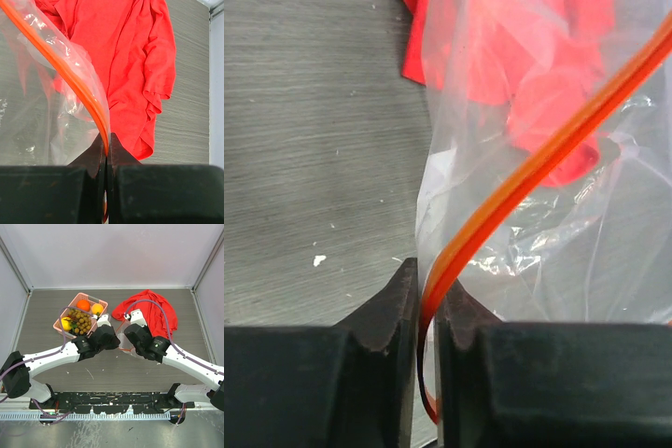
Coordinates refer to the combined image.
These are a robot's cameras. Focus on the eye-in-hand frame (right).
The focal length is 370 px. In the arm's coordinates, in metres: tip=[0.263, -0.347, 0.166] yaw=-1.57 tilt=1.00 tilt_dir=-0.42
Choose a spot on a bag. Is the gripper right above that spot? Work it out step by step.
Bag: pixel (569, 262)
Where the gripper would land: (320, 246)
Gap right in the image ≈ 0.276 m
Gap up in the image ≈ -0.025 m
Image right, in the arm's axes = (cos(yaw), sin(yaw)) = (cos(-1.57), sin(-1.57)) = (0.001, -1.000)
Image up, in the arm's axes = (-sin(yaw), cos(yaw)) = (1.000, 0.001)
Move = gap right × image right + gap up × image up = 0.276 × (0.001, -1.000) + (-0.025) × (1.000, 0.001) = (-0.025, -0.276) m
Target = tip + move = (0.263, -0.347) + (-0.025, -0.276) = (0.238, -0.623) m
Distance to move = √((-0.025)² + (-0.276)²) = 0.277 m
Lined up (within 0.02 m)? 0.277 ≥ 0.02, so no
